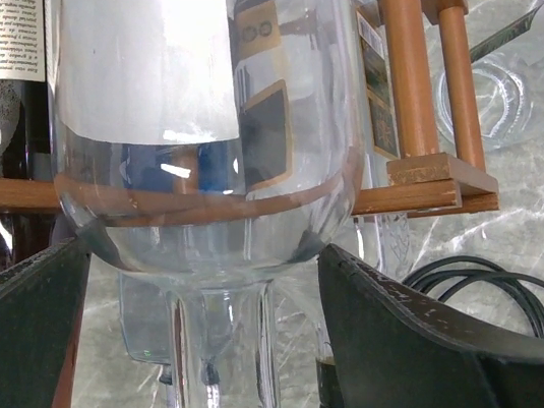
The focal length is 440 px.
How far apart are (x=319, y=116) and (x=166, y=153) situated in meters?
0.046

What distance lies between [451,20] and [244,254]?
203 millimetres

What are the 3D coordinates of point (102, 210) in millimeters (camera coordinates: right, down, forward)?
(-47, 2, 117)

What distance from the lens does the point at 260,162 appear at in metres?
0.119

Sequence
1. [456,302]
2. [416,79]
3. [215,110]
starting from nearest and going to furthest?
1. [215,110]
2. [416,79]
3. [456,302]

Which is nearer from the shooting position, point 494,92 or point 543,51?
point 543,51

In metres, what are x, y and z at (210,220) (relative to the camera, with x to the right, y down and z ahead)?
(-0.017, 0.004, 0.116)

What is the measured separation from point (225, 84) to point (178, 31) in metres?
0.019

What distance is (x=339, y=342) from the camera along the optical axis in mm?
126

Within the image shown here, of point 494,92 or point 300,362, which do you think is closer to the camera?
point 300,362

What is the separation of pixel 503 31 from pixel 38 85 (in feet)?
1.111

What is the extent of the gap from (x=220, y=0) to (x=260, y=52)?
0.017 metres

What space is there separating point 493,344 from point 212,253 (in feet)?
0.226

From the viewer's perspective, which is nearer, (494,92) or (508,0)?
(494,92)

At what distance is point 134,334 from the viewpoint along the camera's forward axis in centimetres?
26.3

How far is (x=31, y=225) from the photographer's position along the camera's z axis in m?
0.175

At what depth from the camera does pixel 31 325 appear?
0.099 m

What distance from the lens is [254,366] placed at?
136 millimetres

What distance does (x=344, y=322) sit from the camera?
121 millimetres

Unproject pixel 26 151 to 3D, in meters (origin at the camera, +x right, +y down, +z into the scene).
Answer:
(-0.100, -0.022, 0.168)

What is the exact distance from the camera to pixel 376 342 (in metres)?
0.098

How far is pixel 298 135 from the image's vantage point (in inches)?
4.90

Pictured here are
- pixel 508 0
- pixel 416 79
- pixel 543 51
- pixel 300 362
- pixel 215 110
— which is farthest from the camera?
pixel 508 0
